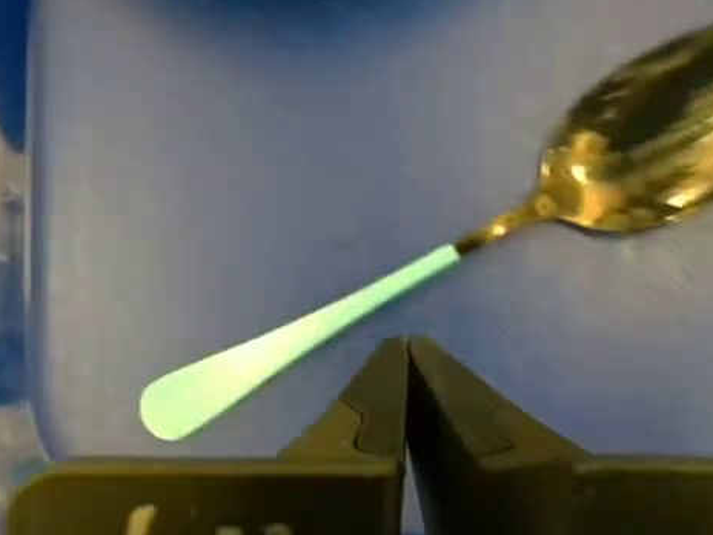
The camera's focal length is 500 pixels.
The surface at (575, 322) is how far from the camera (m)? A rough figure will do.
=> 0.14
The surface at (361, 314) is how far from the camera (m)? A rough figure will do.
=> 0.15
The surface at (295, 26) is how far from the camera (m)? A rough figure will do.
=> 0.17
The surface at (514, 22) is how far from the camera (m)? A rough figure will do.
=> 0.15
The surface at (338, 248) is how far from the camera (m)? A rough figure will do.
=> 0.16
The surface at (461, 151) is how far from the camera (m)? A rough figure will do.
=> 0.15
